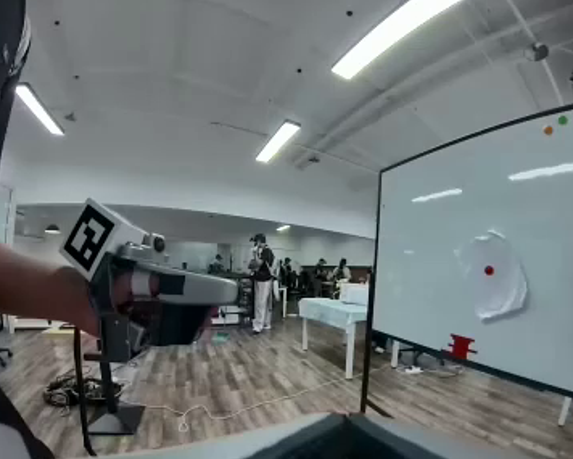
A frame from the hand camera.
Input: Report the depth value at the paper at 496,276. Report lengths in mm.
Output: 611 millimetres
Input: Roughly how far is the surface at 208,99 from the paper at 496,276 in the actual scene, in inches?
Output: 166.5 inches
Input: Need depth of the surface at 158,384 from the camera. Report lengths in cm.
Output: 209.9 centimetres
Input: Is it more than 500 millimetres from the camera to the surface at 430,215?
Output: yes
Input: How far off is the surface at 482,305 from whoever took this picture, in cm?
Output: 63.4 centimetres
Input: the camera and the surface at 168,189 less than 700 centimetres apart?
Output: yes
